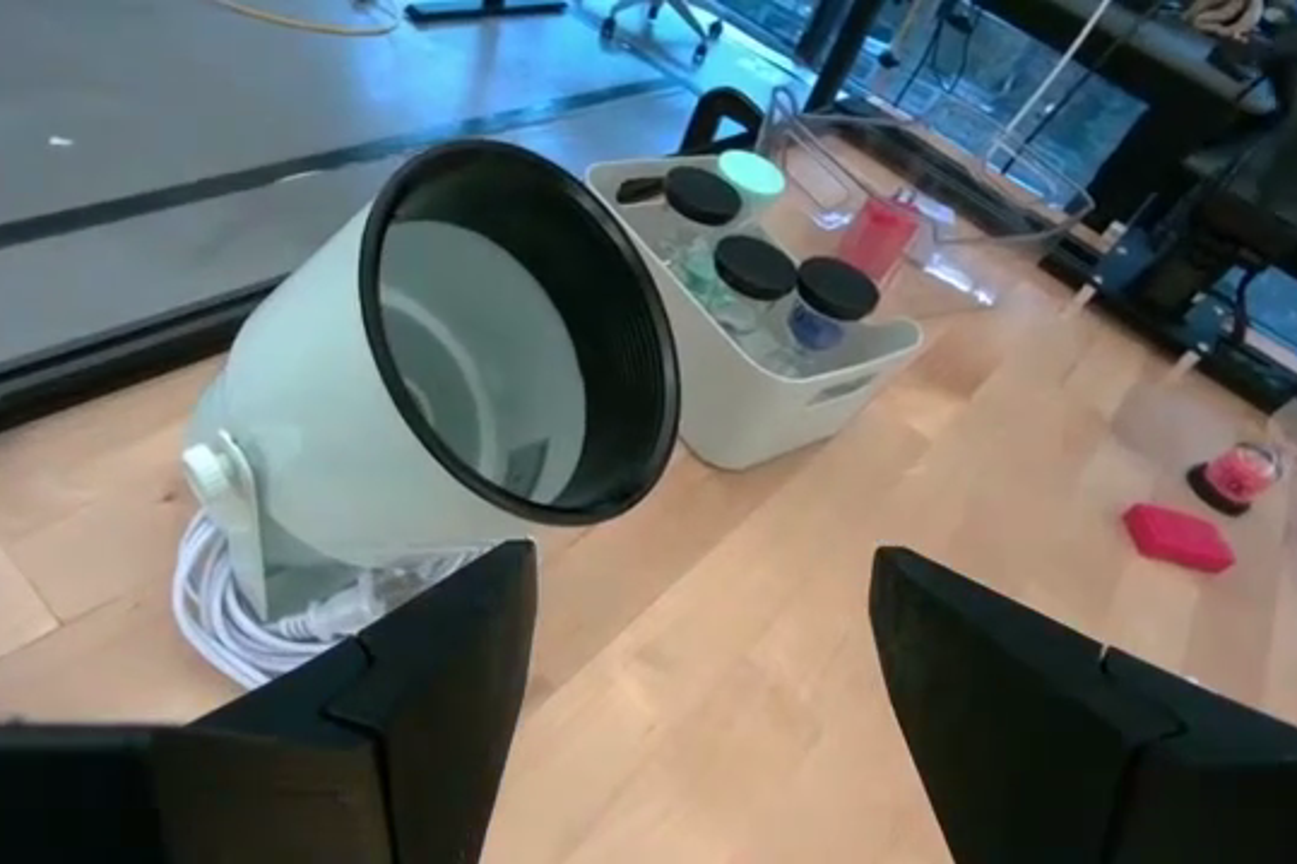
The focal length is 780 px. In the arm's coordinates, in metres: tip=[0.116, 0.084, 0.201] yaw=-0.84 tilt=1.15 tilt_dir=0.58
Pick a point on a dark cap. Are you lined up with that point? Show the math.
Dark cap: pixel (756, 268)
Spot straight below the gripper: below the image
Gap right in the image ≈ 0.095 m
Gap up in the image ≈ 0.283 m
Image right, in the arm's axes = (cos(yaw), sin(yaw)) = (cos(-0.84), sin(-0.84)) = (0.667, -0.745)
Image up, in the arm's axes = (-sin(yaw), cos(yaw)) = (0.745, 0.667)
Move = gap right * image right + gap up * image up = 0.095 * (0.667, -0.745) + 0.283 * (0.745, 0.667) = (0.274, 0.118) m
New position = tip + move = (0.116, 0.084) + (0.274, 0.118) = (0.390, 0.202) m
Length of the move = sqrt(0.274^2 + 0.118^2) = 0.298 m
Lined up (within 0.02 m)? 0.298 >= 0.02, so no
